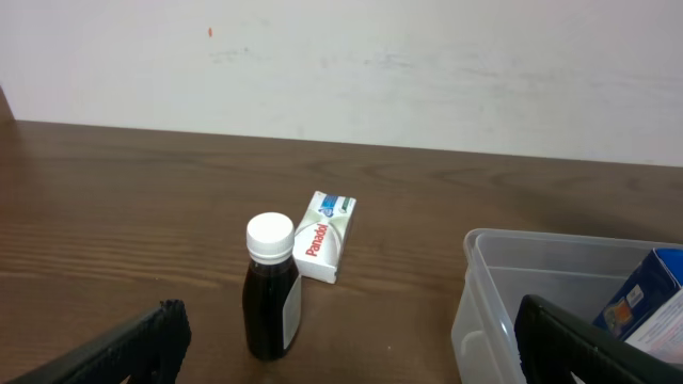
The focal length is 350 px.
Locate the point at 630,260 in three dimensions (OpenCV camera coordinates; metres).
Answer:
(0.217, 0.052, 0.260)

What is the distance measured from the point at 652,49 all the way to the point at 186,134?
0.76 meters

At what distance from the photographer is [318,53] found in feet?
1.77

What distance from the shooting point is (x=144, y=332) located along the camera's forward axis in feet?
0.25

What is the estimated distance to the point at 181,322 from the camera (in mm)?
93

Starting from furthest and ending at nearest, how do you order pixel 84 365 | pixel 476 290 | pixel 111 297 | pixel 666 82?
pixel 666 82 > pixel 111 297 > pixel 476 290 > pixel 84 365

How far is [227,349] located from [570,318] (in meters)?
0.25

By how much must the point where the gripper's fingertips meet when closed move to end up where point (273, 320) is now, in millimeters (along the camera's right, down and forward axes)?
(-47, 53, 140)

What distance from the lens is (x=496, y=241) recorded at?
0.806 feet

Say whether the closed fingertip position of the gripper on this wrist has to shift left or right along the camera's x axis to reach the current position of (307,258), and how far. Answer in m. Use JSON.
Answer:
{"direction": "left", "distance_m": 0.033}

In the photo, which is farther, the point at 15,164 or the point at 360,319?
the point at 15,164

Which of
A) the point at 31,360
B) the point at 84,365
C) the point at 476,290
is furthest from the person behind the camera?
the point at 31,360

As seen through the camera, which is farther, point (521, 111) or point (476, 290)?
point (521, 111)

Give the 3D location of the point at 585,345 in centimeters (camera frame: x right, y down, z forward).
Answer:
(4.8, 3.0, 6.8)

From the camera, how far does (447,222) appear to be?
43.8cm

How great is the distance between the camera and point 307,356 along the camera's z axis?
26.6 cm

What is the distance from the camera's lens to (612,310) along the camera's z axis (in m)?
0.24

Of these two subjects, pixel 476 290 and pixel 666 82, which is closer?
pixel 476 290

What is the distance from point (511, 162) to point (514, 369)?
51.6 centimetres

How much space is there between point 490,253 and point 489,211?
0.23 metres

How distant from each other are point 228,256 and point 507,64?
1.629ft

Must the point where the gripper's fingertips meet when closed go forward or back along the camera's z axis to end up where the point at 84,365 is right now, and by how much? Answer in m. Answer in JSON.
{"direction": "back", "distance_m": 0.035}

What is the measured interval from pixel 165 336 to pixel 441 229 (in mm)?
375

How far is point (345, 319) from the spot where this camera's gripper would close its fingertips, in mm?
218

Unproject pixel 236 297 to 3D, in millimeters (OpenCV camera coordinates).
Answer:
(-97, 94, 311)

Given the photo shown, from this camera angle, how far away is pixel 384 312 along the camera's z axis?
0.31 metres

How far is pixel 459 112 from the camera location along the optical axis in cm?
58.4
